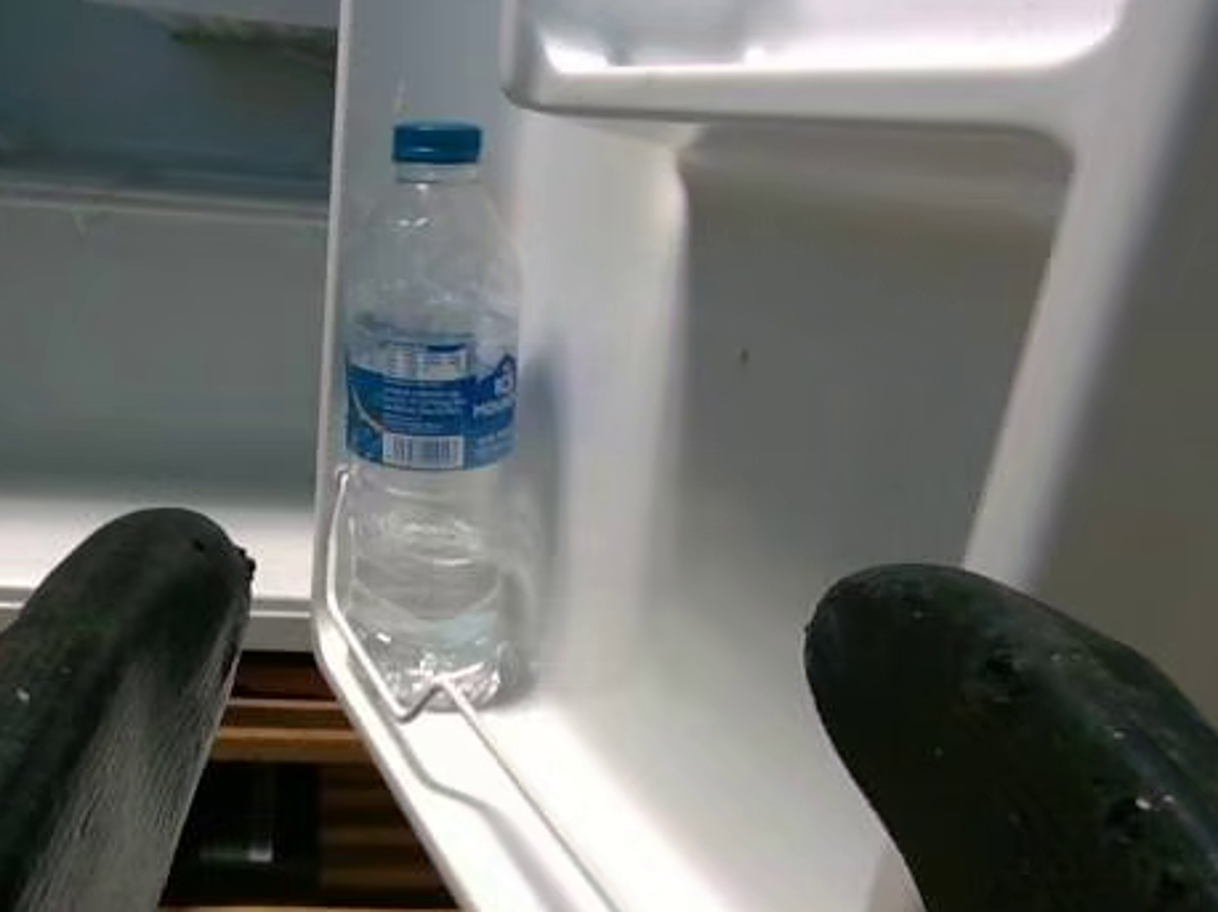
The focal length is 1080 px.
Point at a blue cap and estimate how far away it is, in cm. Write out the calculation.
Location: (421, 142)
Edges: (394, 143), (480, 143)
Size in pixels = 480 - 394 = 86 px
Real size ~ 2.7 cm
Distance from the camera = focal length * real size / size in pixels = 1080 * 2.7 / 86 = 33.9 cm
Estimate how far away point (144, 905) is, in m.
0.079
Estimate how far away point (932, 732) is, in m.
0.084
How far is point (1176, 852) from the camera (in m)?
0.060
